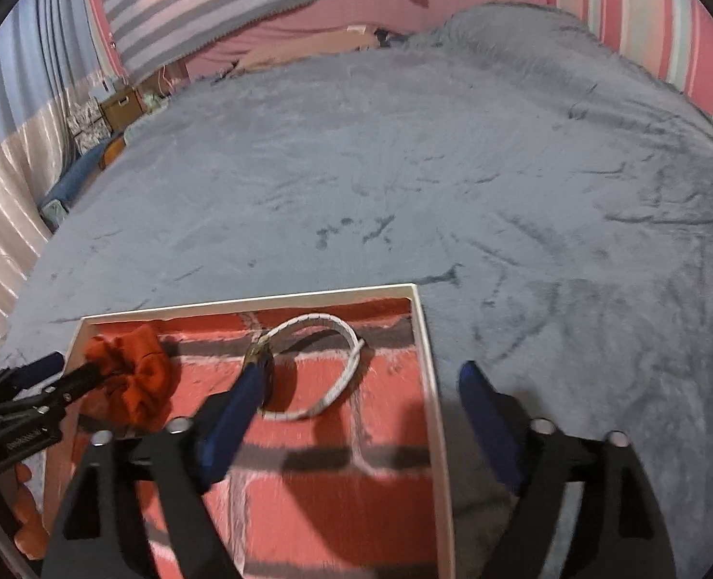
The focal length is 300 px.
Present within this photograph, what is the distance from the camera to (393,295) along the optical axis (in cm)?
19.3

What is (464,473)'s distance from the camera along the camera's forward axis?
144 millimetres

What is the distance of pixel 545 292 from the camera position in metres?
0.204

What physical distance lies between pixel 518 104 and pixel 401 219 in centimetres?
41.9

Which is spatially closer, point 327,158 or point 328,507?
point 328,507

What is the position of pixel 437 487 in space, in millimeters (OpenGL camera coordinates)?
(41, -101, -124)

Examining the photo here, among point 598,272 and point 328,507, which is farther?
point 598,272

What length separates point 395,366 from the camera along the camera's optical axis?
18.9 cm

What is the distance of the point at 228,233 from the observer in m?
0.296

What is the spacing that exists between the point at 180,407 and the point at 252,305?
10.1 cm

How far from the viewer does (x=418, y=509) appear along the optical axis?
5.19 inches

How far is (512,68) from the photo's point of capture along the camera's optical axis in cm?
51.5

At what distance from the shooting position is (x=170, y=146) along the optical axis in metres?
0.542

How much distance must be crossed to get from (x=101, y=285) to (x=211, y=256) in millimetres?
196

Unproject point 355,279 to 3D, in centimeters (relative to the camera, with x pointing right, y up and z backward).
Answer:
(-0.1, 0.8, -23.6)

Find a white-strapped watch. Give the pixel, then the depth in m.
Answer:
[349, 367], 0.169 m

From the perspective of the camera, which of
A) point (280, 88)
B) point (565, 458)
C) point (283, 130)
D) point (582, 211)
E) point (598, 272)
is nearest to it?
point (565, 458)

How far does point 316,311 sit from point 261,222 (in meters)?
0.145
